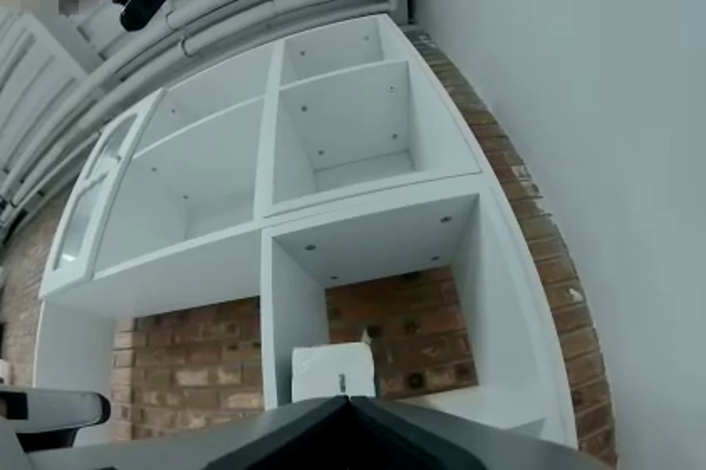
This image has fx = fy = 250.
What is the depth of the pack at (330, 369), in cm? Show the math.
True size ≈ 7.4 cm
Edge pixels: (292, 371), (373, 367)
Size in pixels = √((373 - 292)² + (371 - 367)²) = 81 px
Depth = focal length · true size / size in pixels = 250 · 7.4 / 81 = 22.8 cm
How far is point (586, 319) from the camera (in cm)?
45.2
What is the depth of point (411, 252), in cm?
38.9
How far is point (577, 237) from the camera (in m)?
0.463
